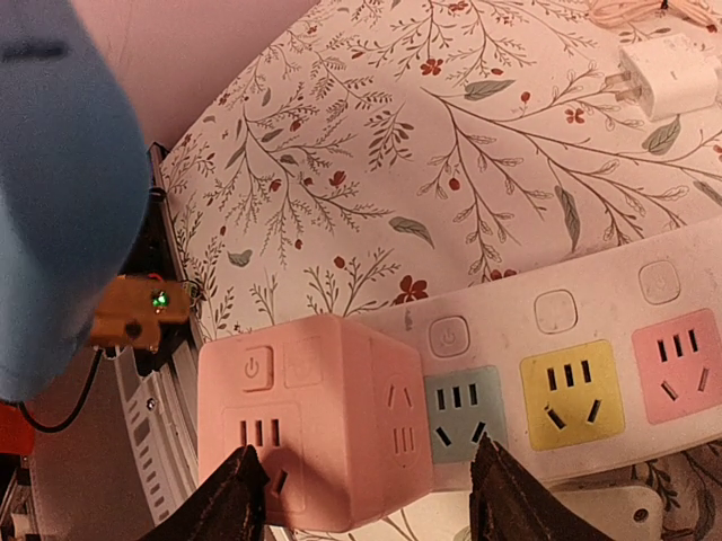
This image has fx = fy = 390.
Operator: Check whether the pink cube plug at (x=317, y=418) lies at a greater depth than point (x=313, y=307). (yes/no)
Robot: No
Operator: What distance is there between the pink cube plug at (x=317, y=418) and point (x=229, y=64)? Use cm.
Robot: 47.9 cm or so.
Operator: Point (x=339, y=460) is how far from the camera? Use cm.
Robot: It's about 8.5 cm away.
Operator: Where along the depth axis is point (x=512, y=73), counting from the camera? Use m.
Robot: Depth: 0.205 m.
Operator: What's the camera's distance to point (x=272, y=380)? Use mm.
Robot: Looks like 102 mm.
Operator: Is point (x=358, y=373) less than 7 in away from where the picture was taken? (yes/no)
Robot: Yes
